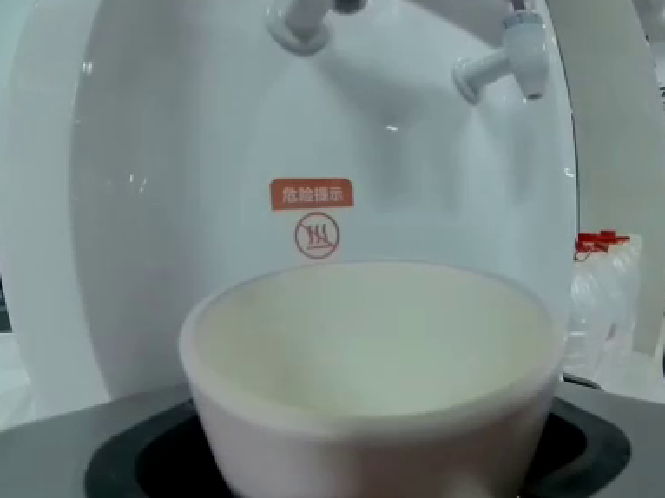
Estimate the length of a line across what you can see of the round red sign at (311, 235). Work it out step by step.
True span ~ 2.2 cm
Endpoints: (294, 235), (339, 235)
Span in pixels = 339 - 294 = 45 px
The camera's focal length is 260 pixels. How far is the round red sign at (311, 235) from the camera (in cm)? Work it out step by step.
Depth = focal length * true span / span in pixels = 260 * 2.2 / 45 = 12.7 cm
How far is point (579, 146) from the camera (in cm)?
94.5
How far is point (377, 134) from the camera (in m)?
0.14
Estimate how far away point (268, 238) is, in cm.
12.0
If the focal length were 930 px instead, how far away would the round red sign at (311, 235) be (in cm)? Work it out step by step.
Depth = focal length * true span / span in pixels = 930 * 2.2 / 45 = 45.5 cm
